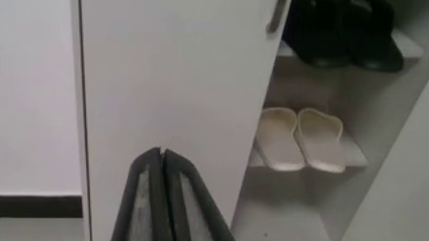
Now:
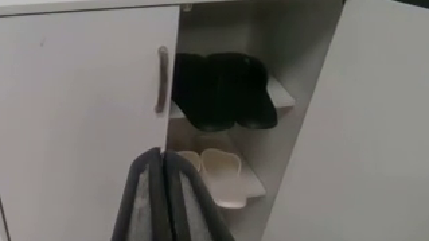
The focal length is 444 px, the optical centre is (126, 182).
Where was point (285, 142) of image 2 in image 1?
[402, 104]
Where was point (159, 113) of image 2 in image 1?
[270, 34]
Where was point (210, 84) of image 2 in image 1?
[326, 25]
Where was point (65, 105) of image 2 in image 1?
[173, 8]
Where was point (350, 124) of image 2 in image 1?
out of view
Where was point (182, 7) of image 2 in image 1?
out of view
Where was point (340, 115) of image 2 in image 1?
out of view
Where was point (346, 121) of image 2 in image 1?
out of view
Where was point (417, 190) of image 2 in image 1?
out of view
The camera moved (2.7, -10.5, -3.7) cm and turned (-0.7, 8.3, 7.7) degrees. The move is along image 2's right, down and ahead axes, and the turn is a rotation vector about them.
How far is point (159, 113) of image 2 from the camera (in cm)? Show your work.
Match in image 1: (270, 34)
Lens distortion: small
With the camera's turn undone = (270, 34) rotated by (0.7, -8.3, -7.7) degrees = (182, 20)
Disparity in y = 20 - 113 = -93 px
Pixels from centre = 20 - 182 = -162 px
Depth = (focal length * move down - pixels from centre * move ahead) / disparity = (444 * (-10.5) - (-162) * (-3.7)) / (-93) = (-4662 - 599.4) / (-93) = -5261.4 / (-93) = 56.6 cm
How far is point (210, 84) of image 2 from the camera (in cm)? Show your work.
Match in image 1: (326, 25)
Lens distortion: small
With the camera's turn undone = (326, 25) rotated by (0.7, -8.3, -7.7) degrees = (232, 7)
Disparity in y = 7 - 84 = -77 px
Pixels from centre = 7 - 182 = -175 px
Depth = (focal length * move down - pixels from centre * move ahead) / disparity = (444 * (-10.5) - (-175) * (-3.7)) / (-77) = (-4662 - 647.5) / (-77) = -5309.5 / (-77) = 69.0 cm
